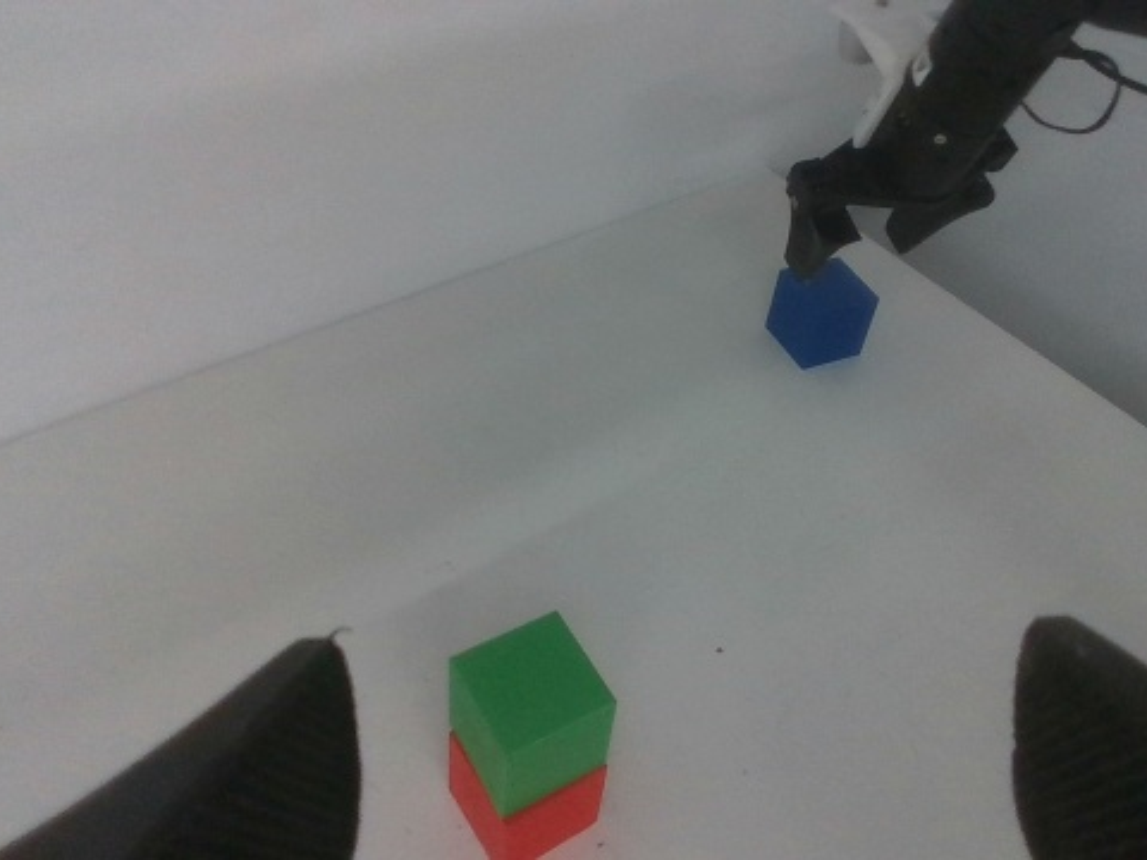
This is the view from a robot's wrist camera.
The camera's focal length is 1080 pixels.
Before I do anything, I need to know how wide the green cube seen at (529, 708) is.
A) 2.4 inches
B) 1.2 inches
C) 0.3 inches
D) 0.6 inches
A)
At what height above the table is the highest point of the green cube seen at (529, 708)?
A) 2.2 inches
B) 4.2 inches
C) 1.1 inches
B)
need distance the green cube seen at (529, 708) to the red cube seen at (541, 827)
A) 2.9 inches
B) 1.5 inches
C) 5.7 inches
A)
